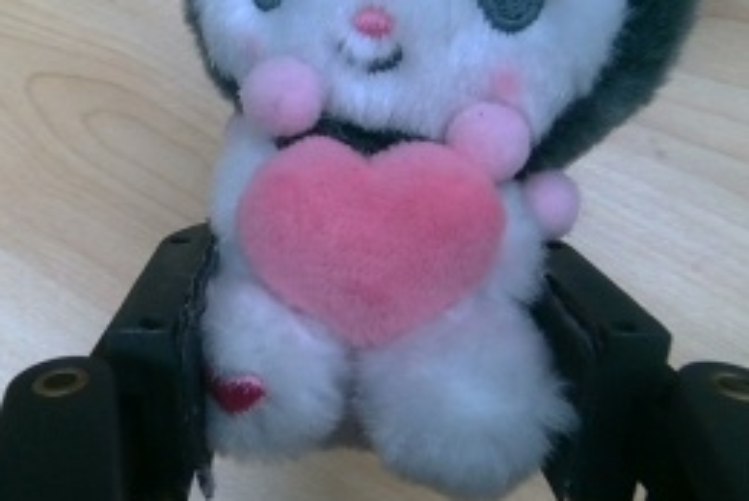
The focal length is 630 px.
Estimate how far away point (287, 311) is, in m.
0.08
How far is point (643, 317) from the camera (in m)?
0.08
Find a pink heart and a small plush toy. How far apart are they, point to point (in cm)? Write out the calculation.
Pink heart: pixel (371, 230), depth ≈ 7.6 cm
Small plush toy: pixel (438, 39), depth ≈ 7.6 cm
Gap across the image ≈ 2.5 cm
Depth gap = 7.6 - 7.6 = 0.0 cm
Total distance = sqrt(gap across the image^2 + depth gap^2) = sqrt(2.5^2 + 0.0^2) = 2.5 cm
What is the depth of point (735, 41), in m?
0.19
